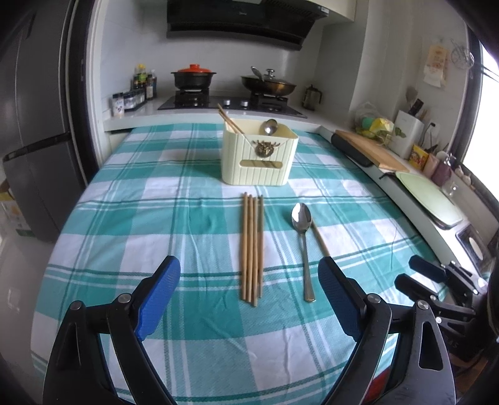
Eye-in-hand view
Would a finger opening of 31 cm be too small for the cream utensil box at [253, 159]? No.
Which 3D move takes the pale wooden chopstick at [255, 200] to the cream utensil box at [253, 159], stated as camera left/right, up/down and forward/back distances? Answer in cm. 0.3 cm left / 8.9 cm up / 0.5 cm forward.
What 3D move in camera directions (left/right, up/down, forward/back) takes the pale wooden chopstick at [255, 200] to the position of the metal spoon at [300, 214]? Answer in cm. 8.6 cm right / 2.8 cm down / 3.7 cm back.
